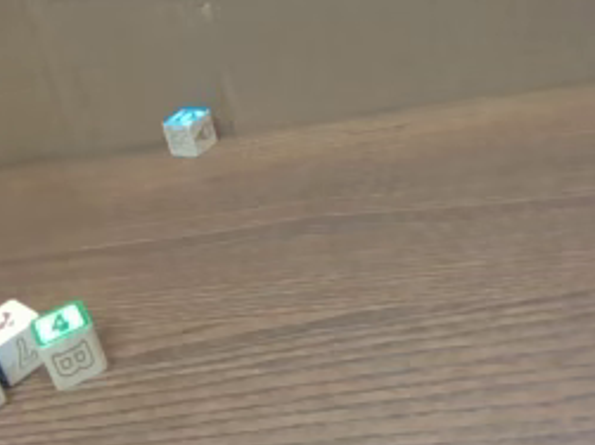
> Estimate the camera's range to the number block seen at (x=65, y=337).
0.395 meters.
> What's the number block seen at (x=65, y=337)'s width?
0.028 meters.
